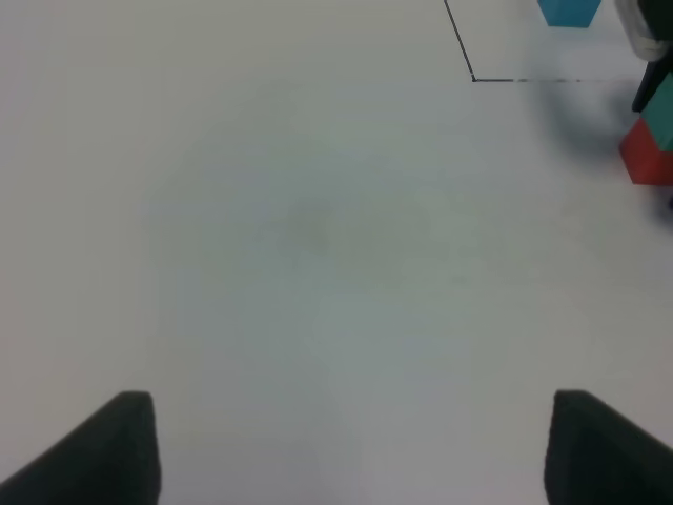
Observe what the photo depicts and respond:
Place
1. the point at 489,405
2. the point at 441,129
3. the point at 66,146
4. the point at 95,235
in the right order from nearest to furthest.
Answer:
the point at 489,405
the point at 95,235
the point at 66,146
the point at 441,129

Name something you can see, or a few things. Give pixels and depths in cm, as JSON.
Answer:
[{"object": "red cube", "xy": [644, 158], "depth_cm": 48.0}]

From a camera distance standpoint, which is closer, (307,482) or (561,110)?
(307,482)

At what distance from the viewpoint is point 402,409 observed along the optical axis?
14.47 inches

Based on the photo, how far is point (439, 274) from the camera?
0.424 m

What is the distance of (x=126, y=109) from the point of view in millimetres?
487

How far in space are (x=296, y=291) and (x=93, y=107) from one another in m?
0.221

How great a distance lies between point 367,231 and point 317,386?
11.9cm

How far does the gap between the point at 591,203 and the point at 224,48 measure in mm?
317

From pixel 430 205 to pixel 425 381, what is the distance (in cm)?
13.6

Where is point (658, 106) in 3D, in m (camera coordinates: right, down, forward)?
(0.230, -0.101, 0.459)

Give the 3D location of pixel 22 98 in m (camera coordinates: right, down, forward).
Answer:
(-0.235, -0.113, 0.485)

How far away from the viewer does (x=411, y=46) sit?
561 mm

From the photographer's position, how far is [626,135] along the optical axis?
0.515 metres

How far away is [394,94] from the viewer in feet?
1.717

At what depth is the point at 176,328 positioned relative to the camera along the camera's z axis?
15.15 inches

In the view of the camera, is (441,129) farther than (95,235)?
Yes

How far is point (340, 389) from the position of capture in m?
0.371
